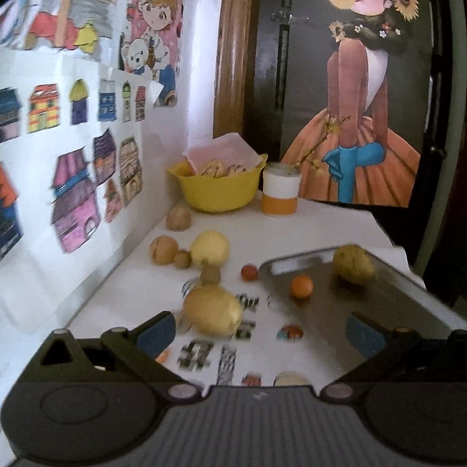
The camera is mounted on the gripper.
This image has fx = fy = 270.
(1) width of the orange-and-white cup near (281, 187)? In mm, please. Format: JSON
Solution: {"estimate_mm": 75}
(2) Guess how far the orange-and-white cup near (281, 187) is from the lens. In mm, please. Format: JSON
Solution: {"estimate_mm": 538}
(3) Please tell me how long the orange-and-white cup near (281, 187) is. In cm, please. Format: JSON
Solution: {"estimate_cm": 11.1}
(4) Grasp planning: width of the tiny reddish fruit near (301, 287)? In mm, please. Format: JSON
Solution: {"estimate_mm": 29}
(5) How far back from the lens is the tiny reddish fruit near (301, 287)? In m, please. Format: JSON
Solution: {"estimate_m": 0.328}
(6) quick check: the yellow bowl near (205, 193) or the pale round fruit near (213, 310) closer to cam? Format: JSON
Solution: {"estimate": "pale round fruit"}
